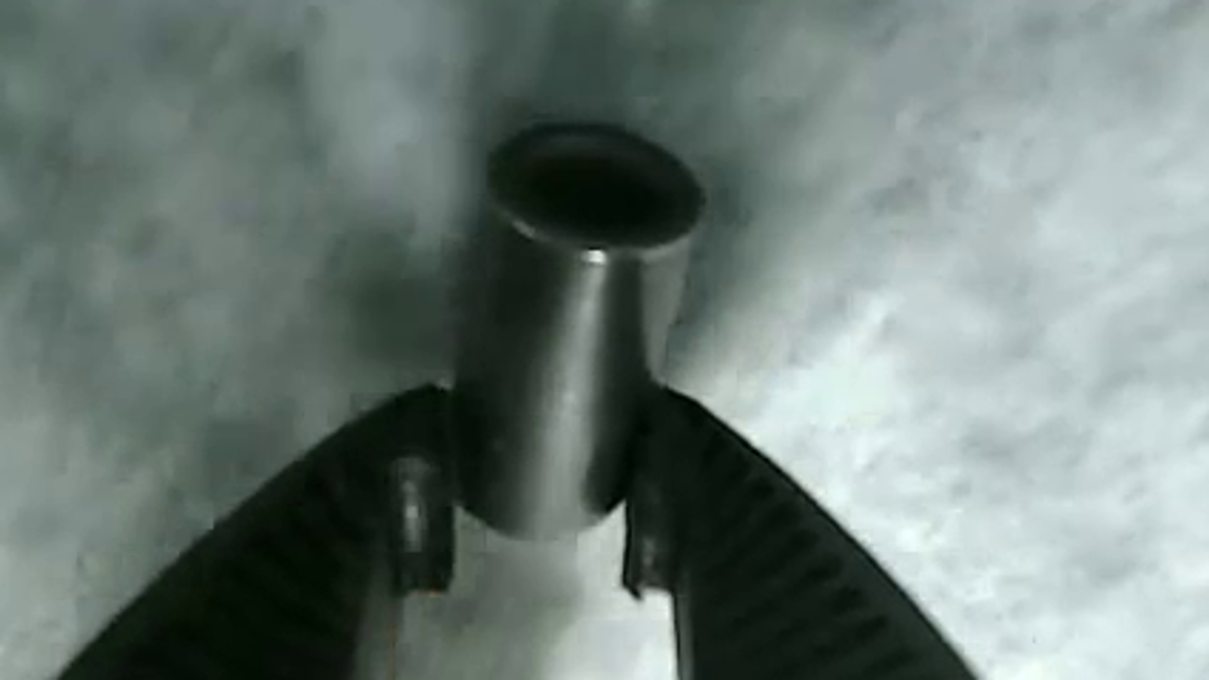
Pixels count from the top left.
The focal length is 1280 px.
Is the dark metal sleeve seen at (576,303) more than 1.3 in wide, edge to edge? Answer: no
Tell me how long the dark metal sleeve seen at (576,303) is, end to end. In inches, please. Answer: ~1.5 in
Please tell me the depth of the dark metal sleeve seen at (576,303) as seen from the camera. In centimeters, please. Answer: ~9.8 cm
